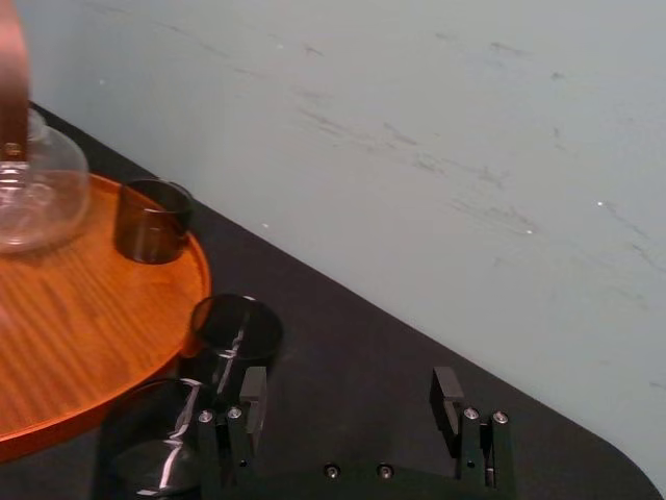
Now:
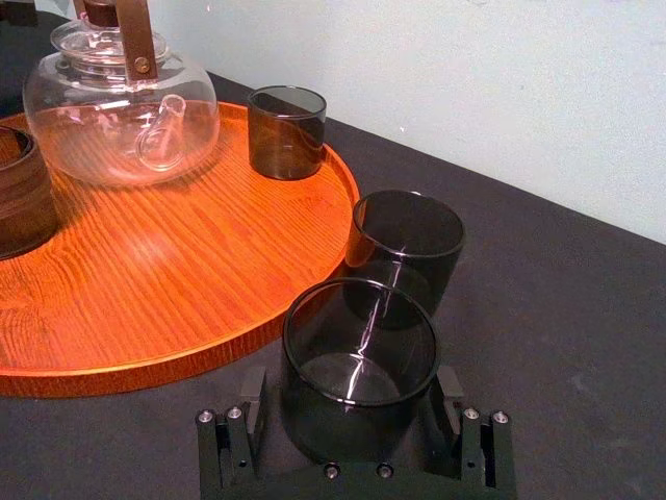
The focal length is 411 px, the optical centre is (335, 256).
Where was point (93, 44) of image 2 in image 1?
out of view
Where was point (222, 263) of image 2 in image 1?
[61, 343]
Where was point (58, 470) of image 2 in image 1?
out of view
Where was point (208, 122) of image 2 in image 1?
[75, 199]
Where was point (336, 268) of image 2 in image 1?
[173, 356]
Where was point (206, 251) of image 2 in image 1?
[46, 329]
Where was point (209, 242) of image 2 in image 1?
[52, 320]
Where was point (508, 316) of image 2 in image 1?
[317, 407]
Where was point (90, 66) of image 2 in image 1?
out of view
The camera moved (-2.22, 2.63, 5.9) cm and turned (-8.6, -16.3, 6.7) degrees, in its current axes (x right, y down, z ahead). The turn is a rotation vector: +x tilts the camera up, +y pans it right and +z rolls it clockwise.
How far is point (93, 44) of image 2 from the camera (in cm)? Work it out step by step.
In image 1: out of view, so can't triangulate
Estimated depth ≈ 28.7 cm
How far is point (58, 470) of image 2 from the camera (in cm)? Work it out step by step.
In image 1: out of view, so can't triangulate
Estimated depth ≈ 16.7 cm
